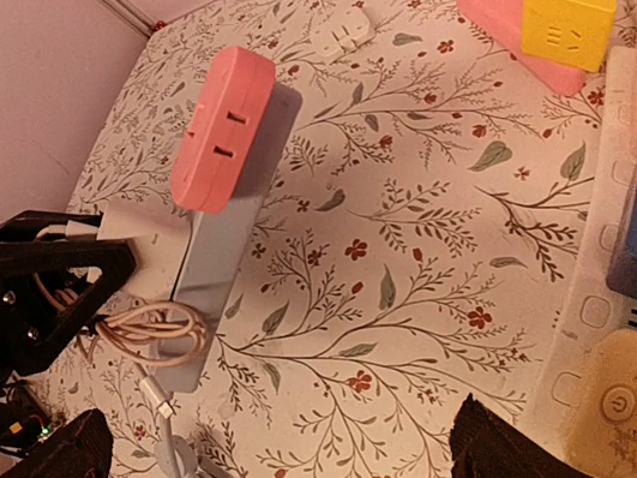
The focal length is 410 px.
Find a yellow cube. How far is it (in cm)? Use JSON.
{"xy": [569, 9], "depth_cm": 17.3}
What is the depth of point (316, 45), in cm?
40.1
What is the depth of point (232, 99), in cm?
13.9
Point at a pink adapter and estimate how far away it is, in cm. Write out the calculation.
Position in the image: (235, 93)
Opposite edges: (191, 209), (251, 53)
Apparent size = √((251 - 191)² + (209 - 53)²) = 167 px
Real size ≈ 6.1 cm
Depth = focal length × real size / apparent size = 410 × 6.1 / 167 = 15.0 cm
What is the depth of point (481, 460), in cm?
7.8
